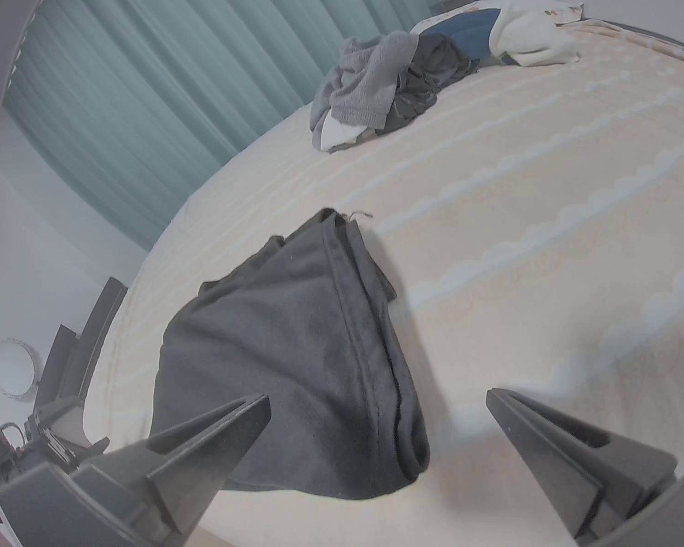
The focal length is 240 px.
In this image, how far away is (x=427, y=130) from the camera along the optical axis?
0.839 ft

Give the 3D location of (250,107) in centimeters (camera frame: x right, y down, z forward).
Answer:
(-60.9, -105.1, 131.0)

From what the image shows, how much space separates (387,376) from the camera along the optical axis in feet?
0.359

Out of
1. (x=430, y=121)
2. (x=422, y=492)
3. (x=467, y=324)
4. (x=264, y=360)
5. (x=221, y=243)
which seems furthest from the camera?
(x=221, y=243)

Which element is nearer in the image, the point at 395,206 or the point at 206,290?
the point at 395,206

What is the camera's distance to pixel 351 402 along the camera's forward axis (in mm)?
112

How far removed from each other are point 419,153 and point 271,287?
0.203 m

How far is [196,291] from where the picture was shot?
362 millimetres

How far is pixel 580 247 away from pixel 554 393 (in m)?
0.084

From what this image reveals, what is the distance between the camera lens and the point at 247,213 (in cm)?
42.2

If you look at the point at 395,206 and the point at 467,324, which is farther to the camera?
the point at 395,206

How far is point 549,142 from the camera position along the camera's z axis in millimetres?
144

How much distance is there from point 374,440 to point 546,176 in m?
0.207

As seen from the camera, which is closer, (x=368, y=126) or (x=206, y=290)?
(x=206, y=290)

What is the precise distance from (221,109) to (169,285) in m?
1.407

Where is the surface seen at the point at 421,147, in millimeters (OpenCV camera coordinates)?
(86, -142, 238)

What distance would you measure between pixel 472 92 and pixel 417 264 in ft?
1.020

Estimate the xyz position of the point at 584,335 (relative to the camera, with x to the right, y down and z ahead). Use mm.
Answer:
(113, 29, 75)

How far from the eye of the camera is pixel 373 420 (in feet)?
0.334

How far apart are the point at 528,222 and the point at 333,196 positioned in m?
0.206

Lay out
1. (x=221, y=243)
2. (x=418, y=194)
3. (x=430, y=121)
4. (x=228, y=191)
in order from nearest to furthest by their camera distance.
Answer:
(x=418, y=194) < (x=430, y=121) < (x=221, y=243) < (x=228, y=191)

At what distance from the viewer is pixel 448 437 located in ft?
0.291

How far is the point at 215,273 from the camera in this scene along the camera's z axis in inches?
13.78
